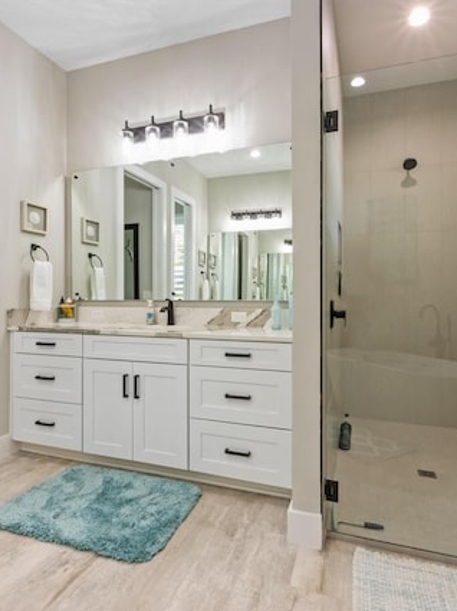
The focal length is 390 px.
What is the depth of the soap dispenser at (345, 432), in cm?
183.0
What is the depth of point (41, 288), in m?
2.770
